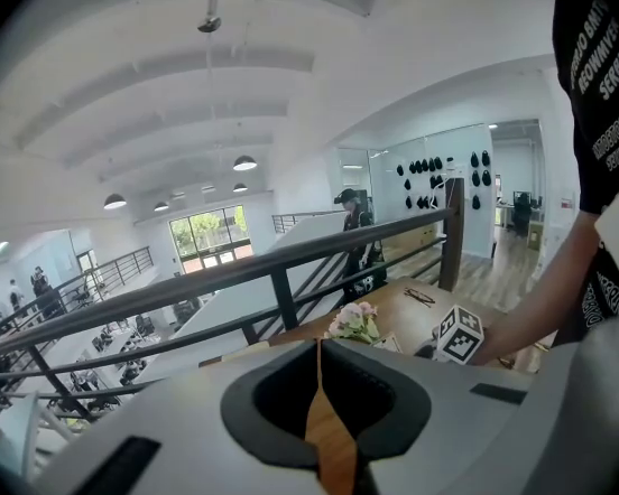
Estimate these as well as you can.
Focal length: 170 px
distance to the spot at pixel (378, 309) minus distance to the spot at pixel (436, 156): -2.04 m.
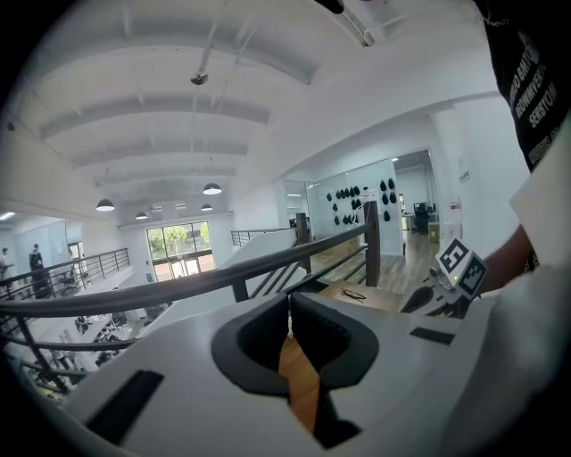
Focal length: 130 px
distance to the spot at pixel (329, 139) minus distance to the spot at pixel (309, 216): -2.59 m.
